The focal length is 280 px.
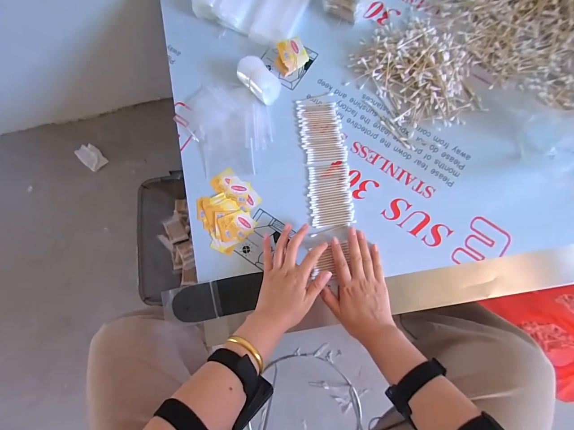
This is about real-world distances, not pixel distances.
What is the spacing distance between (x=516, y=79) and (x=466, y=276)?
36.6 centimetres

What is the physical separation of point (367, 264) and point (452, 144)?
267 mm

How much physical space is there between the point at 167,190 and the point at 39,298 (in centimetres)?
87.7

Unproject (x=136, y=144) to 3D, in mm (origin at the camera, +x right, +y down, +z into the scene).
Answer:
(-574, -270, 1076)

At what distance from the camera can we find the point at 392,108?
520mm

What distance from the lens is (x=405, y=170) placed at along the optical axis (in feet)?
1.657

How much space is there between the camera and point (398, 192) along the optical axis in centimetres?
49.9

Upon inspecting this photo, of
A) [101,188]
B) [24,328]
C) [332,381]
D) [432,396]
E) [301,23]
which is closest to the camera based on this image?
[432,396]

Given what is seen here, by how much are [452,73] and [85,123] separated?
120.1 cm

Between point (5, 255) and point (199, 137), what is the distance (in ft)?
3.610

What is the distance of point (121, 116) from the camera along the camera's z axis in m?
1.080

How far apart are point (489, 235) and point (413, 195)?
141mm

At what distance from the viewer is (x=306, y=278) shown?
0.443 meters

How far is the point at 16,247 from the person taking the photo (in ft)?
3.575

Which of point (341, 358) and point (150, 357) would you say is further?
point (341, 358)

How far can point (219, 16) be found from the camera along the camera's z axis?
559 millimetres

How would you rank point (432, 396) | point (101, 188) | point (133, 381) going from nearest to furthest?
1. point (432, 396)
2. point (133, 381)
3. point (101, 188)

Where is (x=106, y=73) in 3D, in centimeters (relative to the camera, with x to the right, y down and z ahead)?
(-65.1, -51.2, 101.5)

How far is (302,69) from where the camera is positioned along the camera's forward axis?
55.0 cm

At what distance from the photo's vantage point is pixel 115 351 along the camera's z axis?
18.61 inches

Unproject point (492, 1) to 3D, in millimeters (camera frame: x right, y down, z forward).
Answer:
(385, -402, 528)

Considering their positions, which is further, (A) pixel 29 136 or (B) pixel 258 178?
(A) pixel 29 136
